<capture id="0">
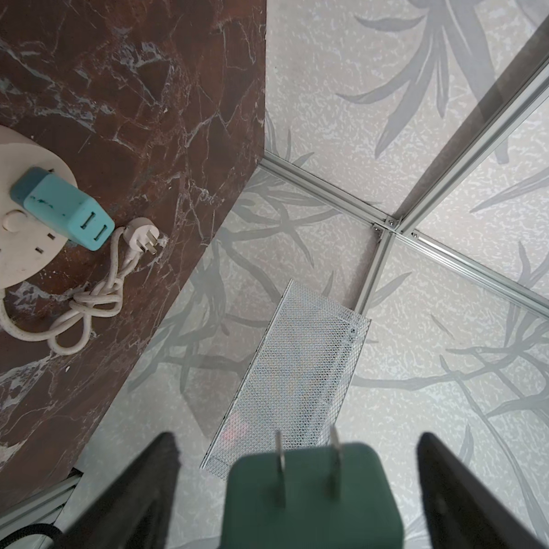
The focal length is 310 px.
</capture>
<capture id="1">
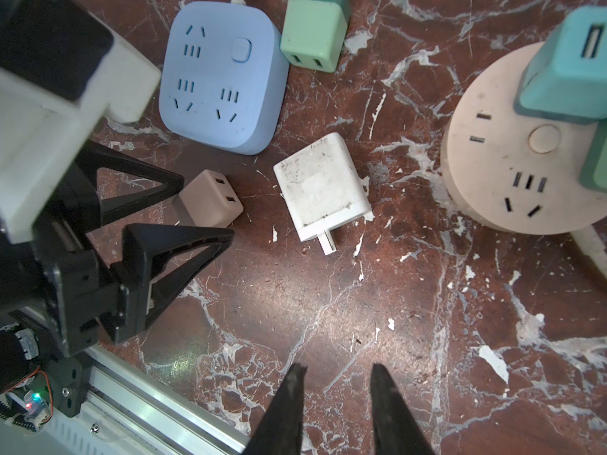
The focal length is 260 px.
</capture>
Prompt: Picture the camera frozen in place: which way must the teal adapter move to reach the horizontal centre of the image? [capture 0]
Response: Right

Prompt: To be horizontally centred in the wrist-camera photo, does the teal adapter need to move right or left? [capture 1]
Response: Left

